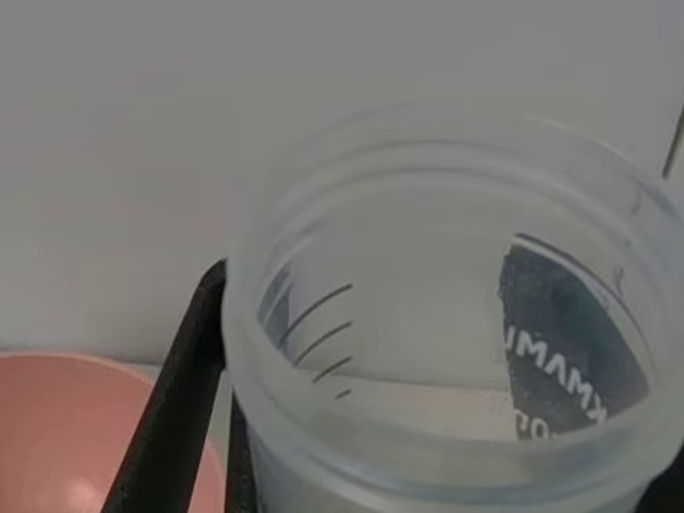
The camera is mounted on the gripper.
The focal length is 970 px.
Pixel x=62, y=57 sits 34.8 centimetres from the camera.
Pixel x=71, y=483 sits 38.3 centimetres from the camera.
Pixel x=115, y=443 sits 37.6 centimetres from the camera.
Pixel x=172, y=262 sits 41.7 centimetres from the camera.
